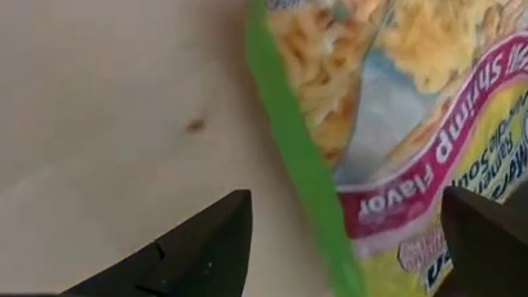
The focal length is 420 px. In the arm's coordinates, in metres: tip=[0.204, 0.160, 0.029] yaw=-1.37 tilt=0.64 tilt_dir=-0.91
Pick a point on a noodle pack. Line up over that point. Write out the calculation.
Noodle pack: pixel (425, 124)
Where the gripper would land: (344, 201)
Gap right in the picture: about 0.017 m
Gap up in the picture: about 0.020 m
Picture right, in the arm's axes = (cos(yaw), sin(yaw)) = (cos(-1.37), sin(-1.37)) = (0.199, -0.980)
Picture up, in the arm's axes = (-sin(yaw), cos(yaw)) = (0.980, 0.199)
Move = gap right * picture right + gap up * picture up = 0.017 * (0.199, -0.980) + 0.020 * (0.980, 0.199) = (0.023, -0.013) m
Goal = tip + move = (0.204, 0.160) + (0.023, -0.013) = (0.227, 0.147) m
Distance to move = sqrt(0.023^2 + (-0.013)^2) = 0.026 m
Lined up to begin with (within 0.02 m)? 0.026 >= 0.02, so no
